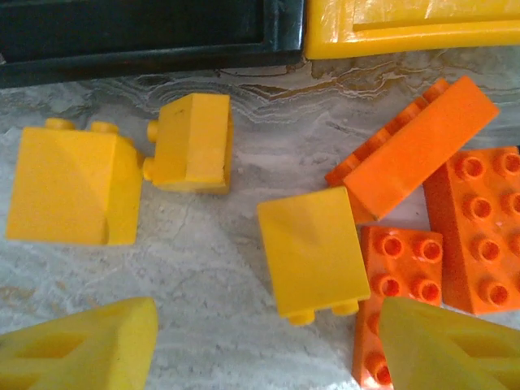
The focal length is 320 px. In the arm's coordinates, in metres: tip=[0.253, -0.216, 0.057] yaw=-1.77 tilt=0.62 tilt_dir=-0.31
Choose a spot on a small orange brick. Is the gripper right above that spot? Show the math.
Small orange brick: pixel (398, 271)
Spot straight below the gripper: (261, 295)
Offset right in the image: about 0.055 m
Offset up in the image: about 0.010 m
Image right, in the arm's axes = (cos(yaw), sin(yaw)) = (cos(-1.77), sin(-1.77)) = (-0.198, -0.980)
Image up, in the arm's axes = (-sin(yaw), cos(yaw)) = (0.980, -0.198)
Move = offset right * image right + offset up * image up = 0.055 * (-0.198, -0.980) + 0.010 * (0.980, -0.198) = (-0.001, -0.056) m
Target = tip + move = (0.253, -0.216) + (-0.001, -0.056) = (0.252, -0.272) m
Length of the move = sqrt((-0.001)^2 + (-0.056)^2) = 0.056 m
Lined up (within 0.02 m)? 0.056 >= 0.02, so no
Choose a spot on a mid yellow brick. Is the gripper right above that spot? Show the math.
Mid yellow brick: pixel (314, 253)
Spot straight below the gripper: (261, 295)
Offset right in the image: about 0.017 m
Offset up in the image: about 0.018 m
Image right, in the arm's axes = (cos(yaw), sin(yaw)) = (cos(-1.77), sin(-1.77)) = (-0.198, -0.980)
Image up, in the arm's axes = (-sin(yaw), cos(yaw)) = (0.980, -0.198)
Move = offset right * image right + offset up * image up = 0.017 * (-0.198, -0.980) + 0.018 * (0.980, -0.198) = (0.014, -0.020) m
Target = tip + move = (0.253, -0.216) + (0.014, -0.020) = (0.267, -0.236) m
Length of the move = sqrt(0.014^2 + (-0.020)^2) = 0.024 m
Lined up (within 0.02 m)? 0.024 >= 0.02, so no
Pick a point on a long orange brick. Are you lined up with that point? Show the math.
Long orange brick: pixel (418, 141)
Spot straight below the gripper: (261, 295)
Offset right in the image: about 0.055 m
Offset up in the image: about 0.057 m
Image right, in the arm's axes = (cos(yaw), sin(yaw)) = (cos(-1.77), sin(-1.77)) = (-0.198, -0.980)
Image up, in the arm's axes = (-sin(yaw), cos(yaw)) = (0.980, -0.198)
Move = offset right * image right + offset up * image up = 0.055 * (-0.198, -0.980) + 0.057 * (0.980, -0.198) = (0.045, -0.065) m
Target = tip + move = (0.253, -0.216) + (0.045, -0.065) = (0.298, -0.281) m
Length of the move = sqrt(0.045^2 + (-0.065)^2) = 0.079 m
Lined up (within 0.02 m)? 0.079 >= 0.02, so no
